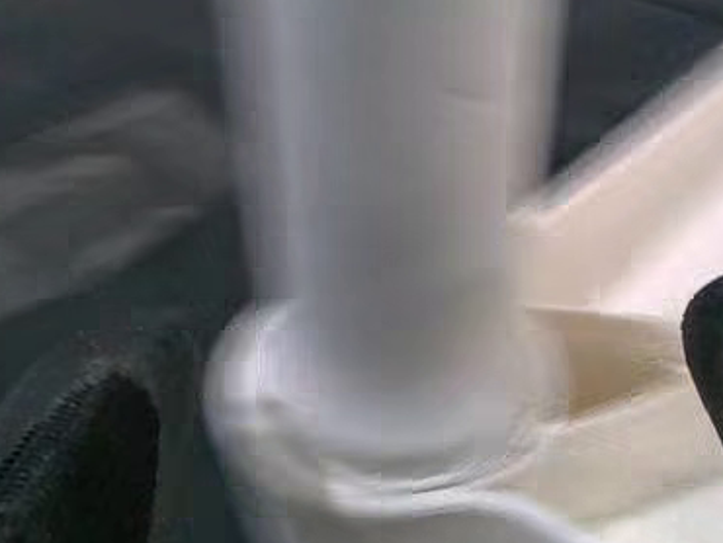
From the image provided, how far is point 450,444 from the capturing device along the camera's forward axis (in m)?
0.114

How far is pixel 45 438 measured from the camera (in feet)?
0.232

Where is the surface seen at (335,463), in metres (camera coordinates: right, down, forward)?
(-0.004, 0.028, 0.117)

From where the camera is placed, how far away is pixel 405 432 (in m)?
0.114

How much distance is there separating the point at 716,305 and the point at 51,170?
0.215 metres

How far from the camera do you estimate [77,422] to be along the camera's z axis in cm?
7.3

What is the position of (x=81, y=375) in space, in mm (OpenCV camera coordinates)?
(-28, 10, 80)

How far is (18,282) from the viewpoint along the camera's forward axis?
210 millimetres

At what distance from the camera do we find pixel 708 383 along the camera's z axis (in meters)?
0.096

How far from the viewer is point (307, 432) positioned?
11.7cm

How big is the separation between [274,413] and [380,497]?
0.064ft

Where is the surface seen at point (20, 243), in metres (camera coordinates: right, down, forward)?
(-0.095, -0.008, 0.222)

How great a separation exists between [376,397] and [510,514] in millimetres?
25

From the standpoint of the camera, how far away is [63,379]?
79mm

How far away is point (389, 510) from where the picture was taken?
117 millimetres
